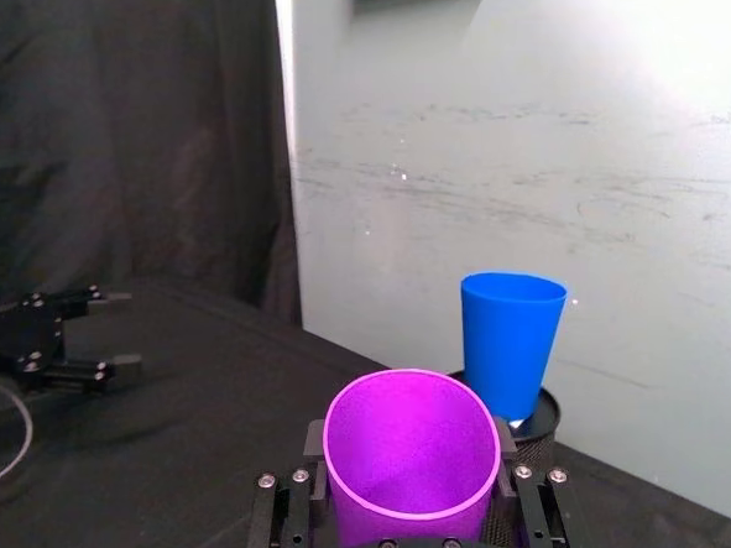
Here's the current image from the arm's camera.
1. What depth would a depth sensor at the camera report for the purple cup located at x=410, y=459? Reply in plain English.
Depth: 17.0cm.
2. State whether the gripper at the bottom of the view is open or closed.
It is partly open, with its fingers on either side of a purple cup.
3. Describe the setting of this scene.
It is a workspace covered in black cloth, with a scuffed pale grey wall and a dark curtain behind.
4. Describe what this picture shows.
A gripper holds a purple cup in the foreground, with a blue cup standing on a round black object behind it and another black robot gripper at the left.
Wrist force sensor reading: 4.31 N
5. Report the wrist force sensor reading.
4.31 N
